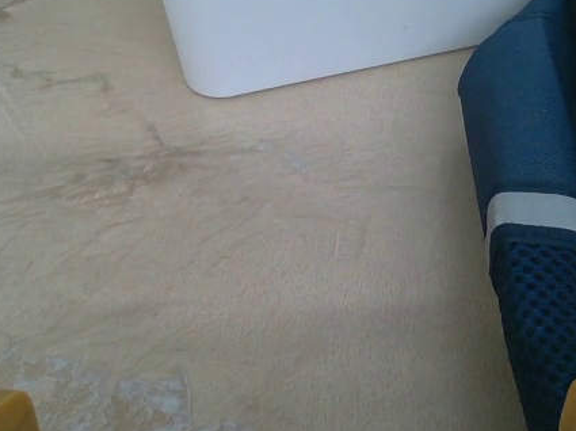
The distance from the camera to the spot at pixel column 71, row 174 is 0.217 m.
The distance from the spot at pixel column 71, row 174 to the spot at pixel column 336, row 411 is 0.143 m.
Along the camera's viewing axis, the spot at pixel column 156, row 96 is 0.244 m out.
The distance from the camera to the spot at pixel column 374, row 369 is 0.159 m.
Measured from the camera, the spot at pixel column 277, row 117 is 0.229 m away.
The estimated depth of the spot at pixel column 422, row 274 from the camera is 0.177 m.
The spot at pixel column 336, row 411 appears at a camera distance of 0.152 m.
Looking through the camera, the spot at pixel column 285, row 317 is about 0.171 m away.
